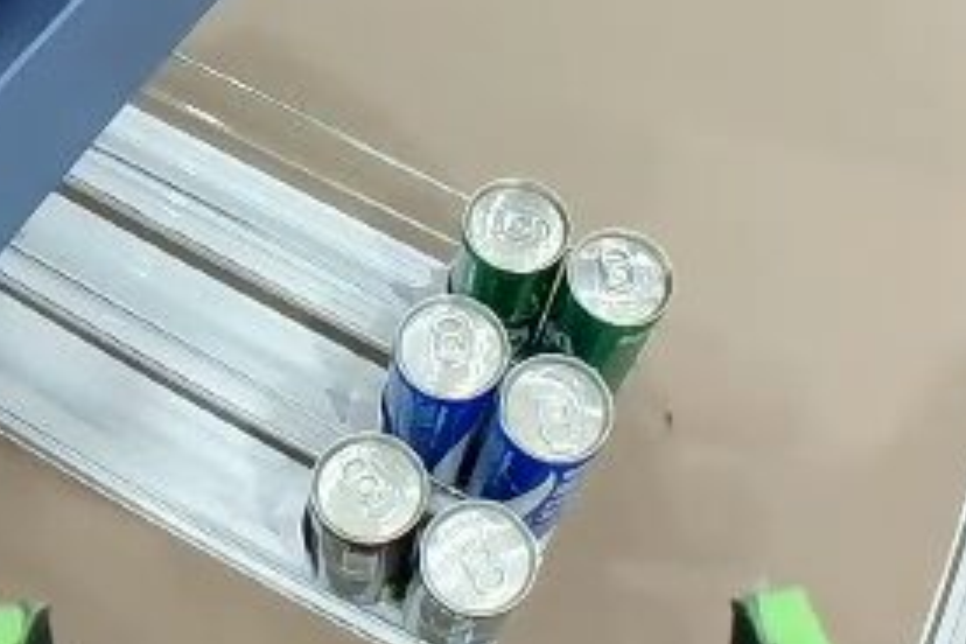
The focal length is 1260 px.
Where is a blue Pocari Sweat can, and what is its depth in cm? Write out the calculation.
Position in the image: (551, 414)
Opposite edges: (495, 409), (588, 465)
Size in pixels = sqrt((588 - 495)^2 + (465 - 409)^2) = 109 px
Physical size: about 4.8 cm
Depth = focal length * physical size / size in pixels = 1260 * 4.8 / 109 = 55.5 cm
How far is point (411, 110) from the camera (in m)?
0.80
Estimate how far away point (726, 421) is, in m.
0.71
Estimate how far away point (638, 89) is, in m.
0.82
